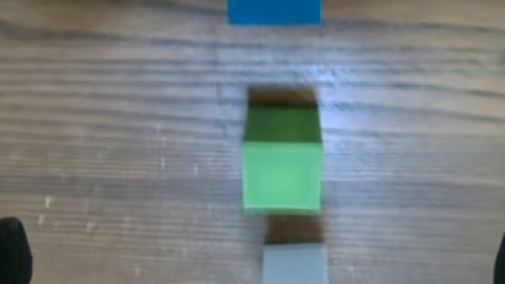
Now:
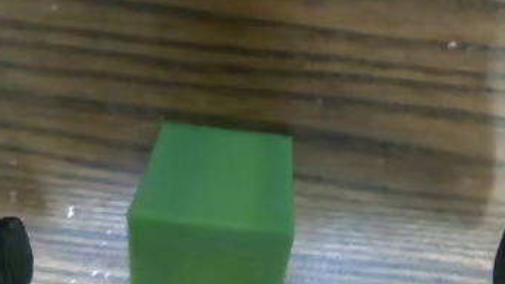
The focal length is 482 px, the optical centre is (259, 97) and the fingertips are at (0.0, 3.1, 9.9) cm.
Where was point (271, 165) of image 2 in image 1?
[308, 120]
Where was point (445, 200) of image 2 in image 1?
[411, 137]
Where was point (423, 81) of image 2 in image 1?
[383, 69]
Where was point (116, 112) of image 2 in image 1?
[223, 103]
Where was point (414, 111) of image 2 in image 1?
[382, 86]
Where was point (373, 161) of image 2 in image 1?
[365, 117]
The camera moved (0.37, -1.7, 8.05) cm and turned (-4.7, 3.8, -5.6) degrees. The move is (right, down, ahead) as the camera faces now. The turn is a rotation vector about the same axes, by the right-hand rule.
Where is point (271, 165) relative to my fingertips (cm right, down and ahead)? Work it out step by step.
Same point in image 1: (308, 120)
Lens distortion: small
Corrected for the turn = (308, 120) rotated by (4.7, -3.8, 5.6) degrees = (275, 84)
Disparity in y = 84 − 165 = -81 px
Pixels from centre = 84 − 97 = -13 px
Depth = (focal length × move down − pixels from centre × move ahead) ÷ disparity = (482 × (-1.7) − (-13) × 8.05) ÷ (-81) = (-819.4 − (-104.65)) ÷ (-81) = -714.75 ÷ (-81) = 8.8 cm
Right of the camera = (x − centre x) × depth ÷ focal length = (271 − 259) × 8.8 ÷ 482 = 0.2 cm
Down from the camera = (y − centre y) × depth ÷ focal length = (165 − 97) × 8.8 ÷ 482 = 1.2 cm
From the fingertips = (right, down, depth) − fingertips = (0.2, 1.2, 8.8) − (0.0, 3.1, 9.9) = (0.2, -1.9, -1.1) cm
Would the fingertips close on that exact spot? no
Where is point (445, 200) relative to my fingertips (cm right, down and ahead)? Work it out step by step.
Same point in image 1: (411, 137)
Lens distortion: small
Corrected for the turn = (411, 137) rotated by (4.7, -3.8, 5.6) degrees = (373, 110)
Disparity in y = 110 − 200 = -90 px
Pixels from centre = 110 − 97 = 13 px
Depth = (focal length × move down − pixels from centre × move ahead) ÷ disparity = (482 × (-1.7) − 13 × 8.05) ÷ (-90) = (-819.4 − 104.65) ÷ (-90) = -924.05 ÷ (-90) = 10.3 cm
Right of the camera = (x − centre x) × depth ÷ focal length = (445 − 259) × 10.3 ÷ 482 = 4.0 cm
Down from the camera = (y − centre y) × depth ÷ focal length = (200 − 97) × 10.3 ÷ 482 = 2.2 cm
From the fingertips = (right, down, depth) − fingertips = (4.0, 2.2, 10.3) − (0.0, 3.1, 9.9) = (4.0, -0.9, 0.4) cm
Would the fingertips close on that exact spot? maybe
